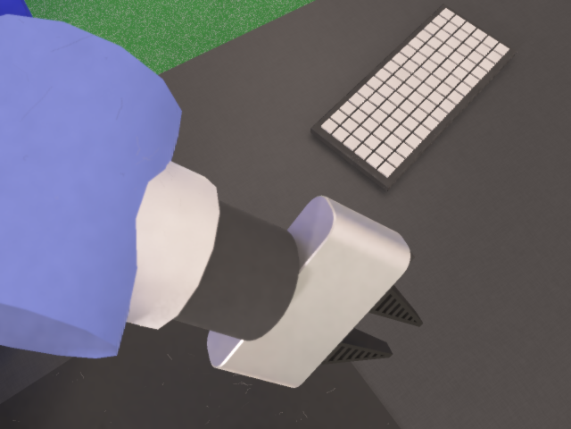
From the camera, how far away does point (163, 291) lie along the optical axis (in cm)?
25.3

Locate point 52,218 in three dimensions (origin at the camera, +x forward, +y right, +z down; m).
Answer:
(0.204, -0.083, 0.001)

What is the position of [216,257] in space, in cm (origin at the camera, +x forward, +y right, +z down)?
(26.8, -3.2, 2.0)

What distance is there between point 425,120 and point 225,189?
28.1 centimetres

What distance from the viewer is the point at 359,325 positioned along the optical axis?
66.3 centimetres

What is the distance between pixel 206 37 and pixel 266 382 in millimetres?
1269

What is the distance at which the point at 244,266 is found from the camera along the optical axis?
0.28m

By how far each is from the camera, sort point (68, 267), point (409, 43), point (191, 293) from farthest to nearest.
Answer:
1. point (409, 43)
2. point (191, 293)
3. point (68, 267)

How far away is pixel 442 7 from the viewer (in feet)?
2.80

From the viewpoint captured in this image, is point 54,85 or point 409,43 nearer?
point 54,85

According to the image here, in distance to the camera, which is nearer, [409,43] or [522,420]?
[522,420]

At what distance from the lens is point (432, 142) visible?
76.2 centimetres

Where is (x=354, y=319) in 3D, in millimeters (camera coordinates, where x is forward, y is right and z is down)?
(333, 40, 61)

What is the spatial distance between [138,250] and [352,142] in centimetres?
53.8

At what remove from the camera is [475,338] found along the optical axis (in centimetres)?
66.0

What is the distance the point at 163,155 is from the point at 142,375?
43.5 cm

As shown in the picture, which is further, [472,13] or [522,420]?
[472,13]

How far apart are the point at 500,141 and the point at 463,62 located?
12.7 cm

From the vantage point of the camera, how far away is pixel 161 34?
5.484 feet

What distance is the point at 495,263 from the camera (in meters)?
0.70

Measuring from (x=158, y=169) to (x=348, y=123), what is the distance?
1.744ft

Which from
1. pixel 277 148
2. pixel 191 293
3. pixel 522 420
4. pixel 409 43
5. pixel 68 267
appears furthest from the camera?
pixel 409 43

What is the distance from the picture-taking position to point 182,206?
0.834 ft
